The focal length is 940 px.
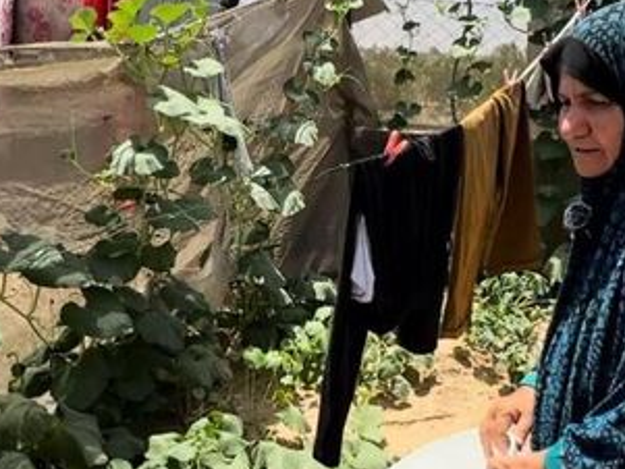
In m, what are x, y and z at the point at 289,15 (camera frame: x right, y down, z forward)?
(-0.10, -0.95, 4.10)

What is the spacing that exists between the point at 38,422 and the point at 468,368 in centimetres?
222

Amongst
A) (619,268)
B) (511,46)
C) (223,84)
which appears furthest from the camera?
(511,46)

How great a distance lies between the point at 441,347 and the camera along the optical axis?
4.51 m

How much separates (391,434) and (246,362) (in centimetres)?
67

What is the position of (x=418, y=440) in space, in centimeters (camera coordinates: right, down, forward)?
(42, 81, 366)

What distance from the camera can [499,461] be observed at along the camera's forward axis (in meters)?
1.48

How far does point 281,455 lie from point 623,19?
1894 mm

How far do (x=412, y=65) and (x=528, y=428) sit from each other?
3.88 meters

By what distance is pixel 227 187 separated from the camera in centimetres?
369

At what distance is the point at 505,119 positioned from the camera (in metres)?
2.69

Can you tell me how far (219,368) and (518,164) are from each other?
4.40ft

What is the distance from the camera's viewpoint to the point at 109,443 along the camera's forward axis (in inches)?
118

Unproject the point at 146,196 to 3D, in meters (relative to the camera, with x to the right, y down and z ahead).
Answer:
(-0.57, -0.13, 3.19)

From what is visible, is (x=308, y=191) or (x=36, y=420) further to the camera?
(x=308, y=191)

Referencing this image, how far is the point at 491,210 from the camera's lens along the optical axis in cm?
267

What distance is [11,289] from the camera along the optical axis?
3000 millimetres

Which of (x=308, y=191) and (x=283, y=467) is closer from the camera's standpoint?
(x=283, y=467)

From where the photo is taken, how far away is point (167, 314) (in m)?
3.25

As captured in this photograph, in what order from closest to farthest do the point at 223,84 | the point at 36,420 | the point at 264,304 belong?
1. the point at 36,420
2. the point at 223,84
3. the point at 264,304

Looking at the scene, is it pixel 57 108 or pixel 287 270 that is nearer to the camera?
pixel 57 108

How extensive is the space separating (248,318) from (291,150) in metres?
0.84

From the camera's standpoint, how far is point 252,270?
12.8 ft
